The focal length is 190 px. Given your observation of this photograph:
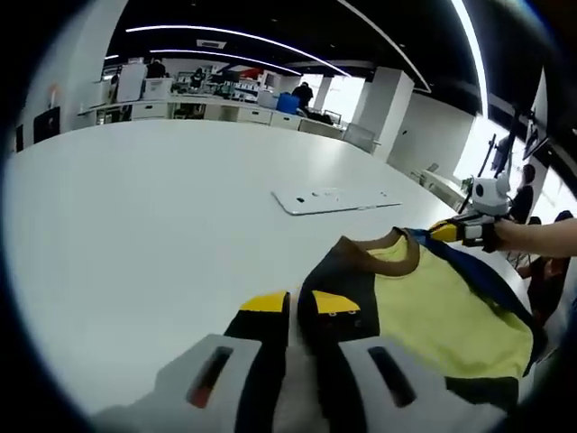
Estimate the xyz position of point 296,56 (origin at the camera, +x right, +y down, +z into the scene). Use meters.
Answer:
(-0.041, -4.912, 4.537)

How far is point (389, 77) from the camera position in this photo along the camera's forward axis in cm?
311.6

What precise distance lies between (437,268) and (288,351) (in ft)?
0.708

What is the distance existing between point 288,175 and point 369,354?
288 millimetres

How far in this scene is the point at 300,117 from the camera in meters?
2.154

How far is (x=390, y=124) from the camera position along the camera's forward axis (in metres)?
3.580

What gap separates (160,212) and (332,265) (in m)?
0.166

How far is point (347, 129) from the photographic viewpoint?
2634 millimetres

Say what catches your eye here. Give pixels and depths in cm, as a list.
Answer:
- white table [136, 207]: 14.2 cm
- flat template [334, 199]: 27.9 cm

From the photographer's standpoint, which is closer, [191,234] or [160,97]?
[191,234]

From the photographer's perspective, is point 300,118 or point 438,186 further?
point 300,118

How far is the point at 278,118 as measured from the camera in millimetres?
2016

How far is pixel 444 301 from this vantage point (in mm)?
140

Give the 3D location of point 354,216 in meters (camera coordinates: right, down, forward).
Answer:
(0.079, 0.007, 0.255)

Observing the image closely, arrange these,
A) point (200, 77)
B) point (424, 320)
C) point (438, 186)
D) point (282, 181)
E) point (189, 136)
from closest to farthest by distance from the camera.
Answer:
point (424, 320)
point (282, 181)
point (189, 136)
point (438, 186)
point (200, 77)

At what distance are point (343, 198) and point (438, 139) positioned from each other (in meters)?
5.012

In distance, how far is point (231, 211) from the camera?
18.7cm

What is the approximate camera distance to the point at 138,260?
10.1 cm
